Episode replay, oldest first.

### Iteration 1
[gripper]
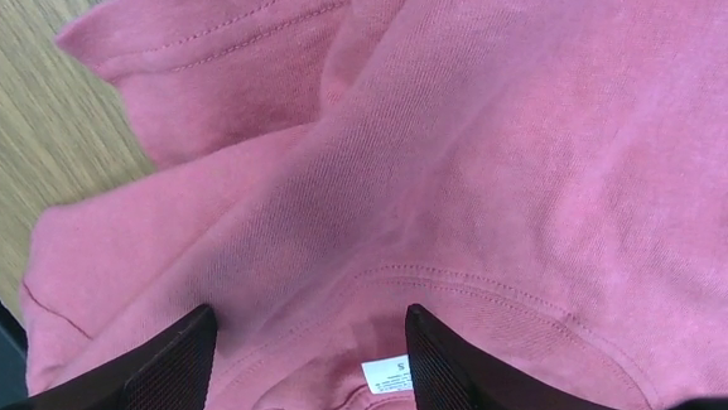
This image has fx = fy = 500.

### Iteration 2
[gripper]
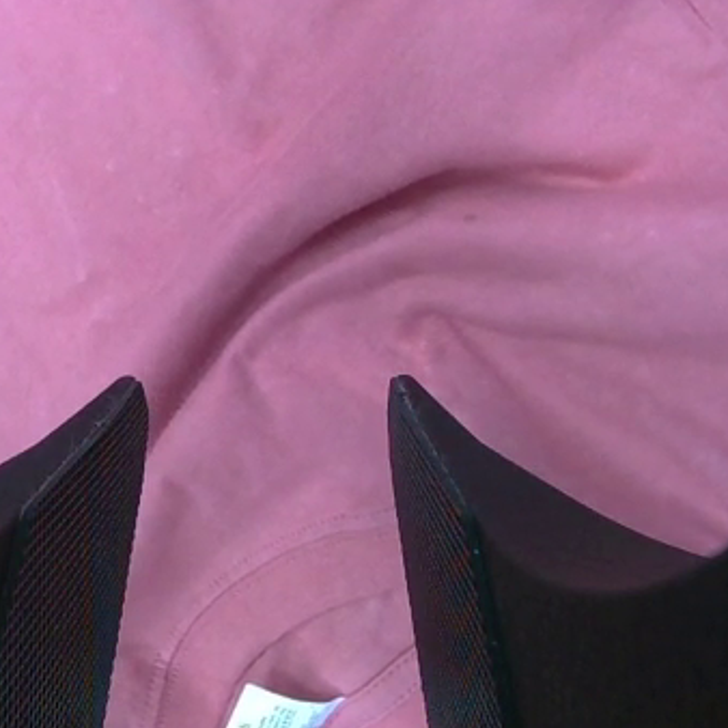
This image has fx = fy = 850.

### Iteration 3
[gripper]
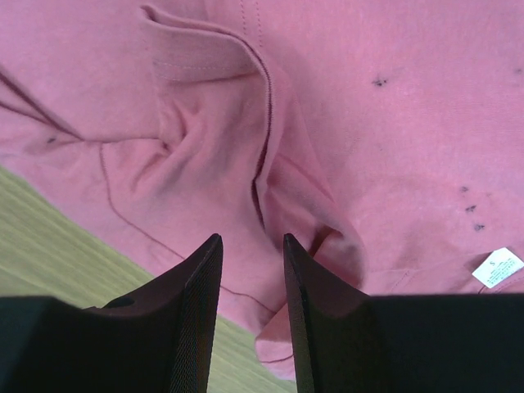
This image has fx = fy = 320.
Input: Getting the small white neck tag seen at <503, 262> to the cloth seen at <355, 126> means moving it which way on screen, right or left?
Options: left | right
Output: left
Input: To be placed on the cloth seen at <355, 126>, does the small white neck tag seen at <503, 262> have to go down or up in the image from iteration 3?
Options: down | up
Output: up
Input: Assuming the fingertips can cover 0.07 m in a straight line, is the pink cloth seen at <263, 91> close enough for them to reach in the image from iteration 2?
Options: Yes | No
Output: No
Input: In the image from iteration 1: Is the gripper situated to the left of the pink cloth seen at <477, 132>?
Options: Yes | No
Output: Yes
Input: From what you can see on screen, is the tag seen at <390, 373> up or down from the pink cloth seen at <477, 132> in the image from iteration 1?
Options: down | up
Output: down
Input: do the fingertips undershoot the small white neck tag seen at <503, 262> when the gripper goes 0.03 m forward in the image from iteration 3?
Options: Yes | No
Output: No
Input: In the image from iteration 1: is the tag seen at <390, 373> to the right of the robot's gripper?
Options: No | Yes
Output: Yes
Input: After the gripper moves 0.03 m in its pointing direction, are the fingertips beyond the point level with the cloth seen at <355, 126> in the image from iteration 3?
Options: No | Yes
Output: No
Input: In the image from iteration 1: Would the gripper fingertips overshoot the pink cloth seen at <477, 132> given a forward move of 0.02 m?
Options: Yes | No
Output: No
